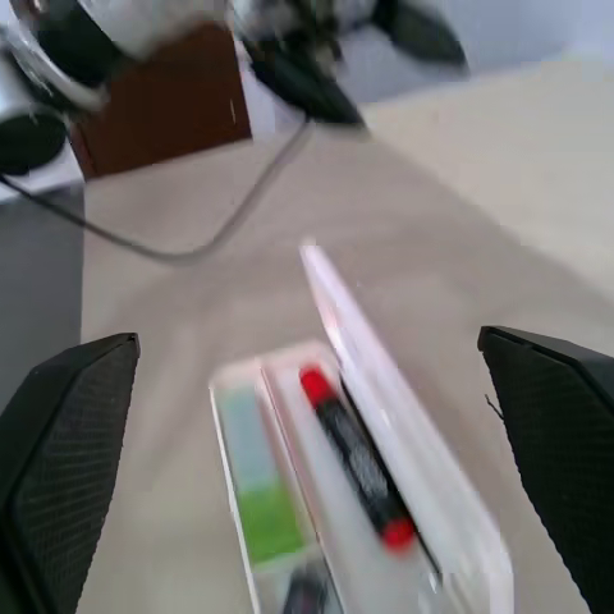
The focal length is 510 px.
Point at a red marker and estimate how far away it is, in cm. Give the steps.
Position in the image: (379, 495)
Endpoints: (342, 465), (374, 449)
Size in pixels = sqrt((374 - 342)^2 + (465 - 449)^2) = 36 px
True size ≈ 2.0 cm
Depth = focal length * true size / size in pixels = 510 * 2.0 / 36 = 28.3 cm
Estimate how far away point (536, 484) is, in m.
0.083
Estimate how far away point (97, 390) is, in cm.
8.1
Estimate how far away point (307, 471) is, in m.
0.284
